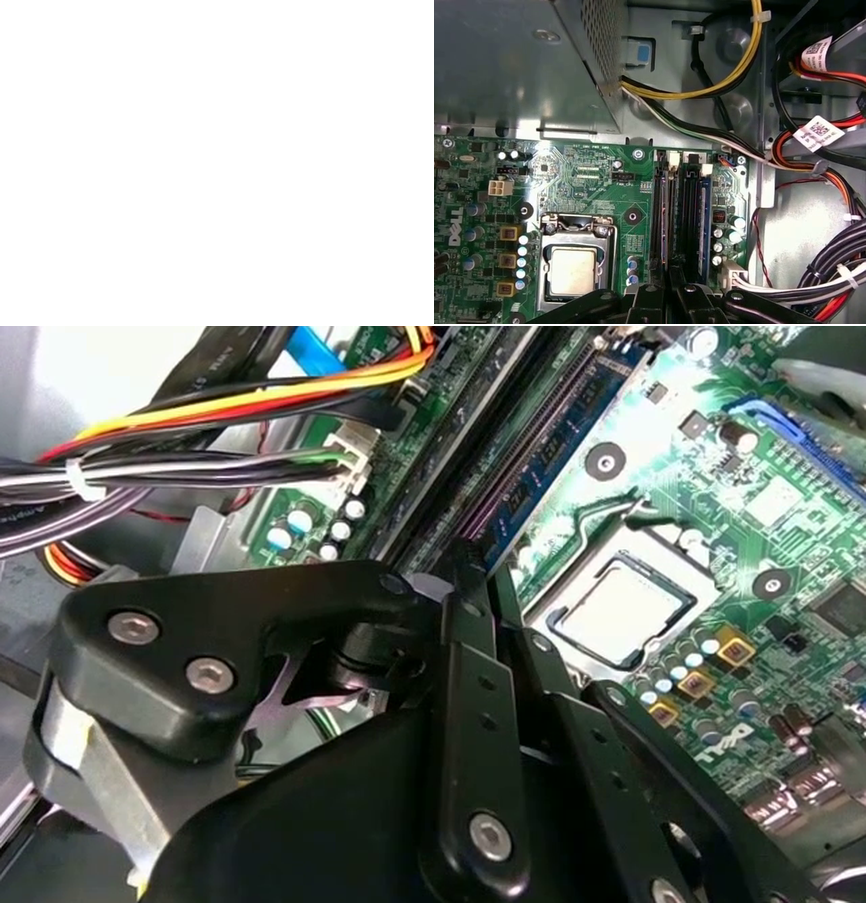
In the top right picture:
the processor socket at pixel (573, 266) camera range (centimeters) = 17.8
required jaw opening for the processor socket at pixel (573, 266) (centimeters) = 3.2
